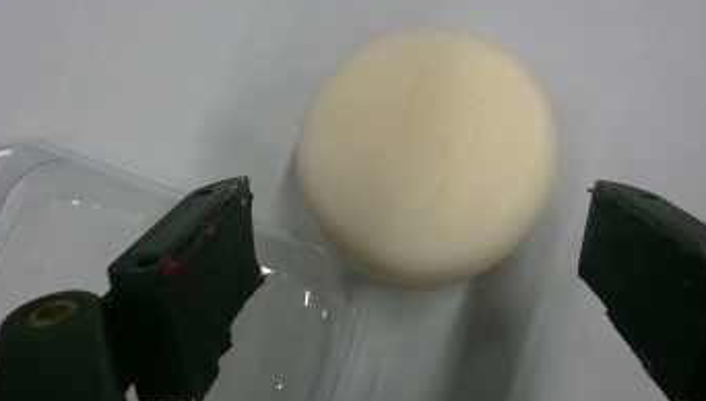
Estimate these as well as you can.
Is there a cream round puck in view?
Answer:
yes
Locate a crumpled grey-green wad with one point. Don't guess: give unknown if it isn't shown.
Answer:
unknown
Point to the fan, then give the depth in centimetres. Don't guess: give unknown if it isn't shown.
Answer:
unknown
